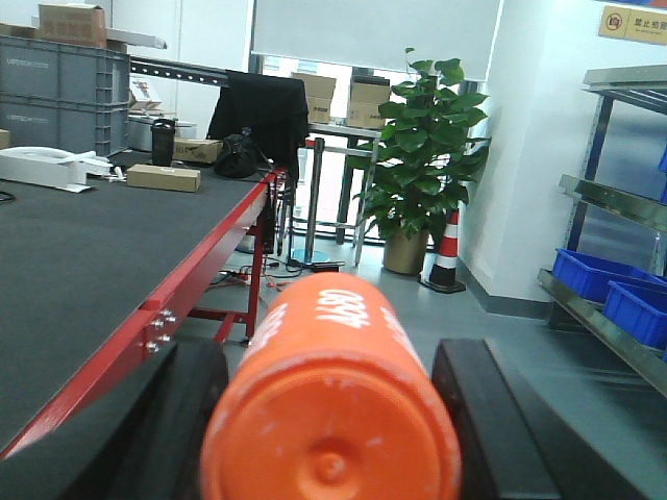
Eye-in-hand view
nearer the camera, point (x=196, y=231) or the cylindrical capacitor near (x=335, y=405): cylindrical capacitor near (x=335, y=405)
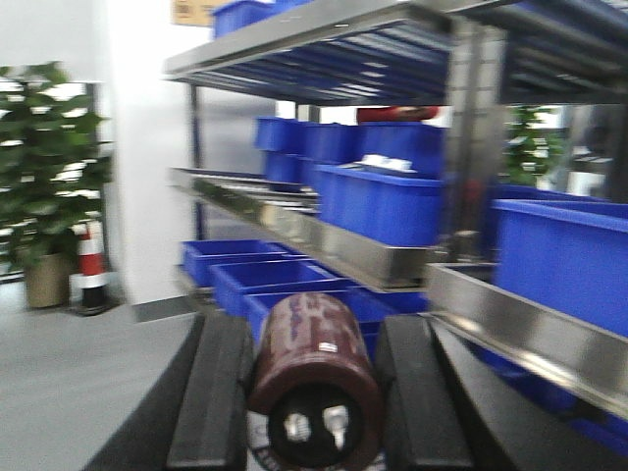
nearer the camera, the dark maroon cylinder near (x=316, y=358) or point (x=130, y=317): dark maroon cylinder near (x=316, y=358)
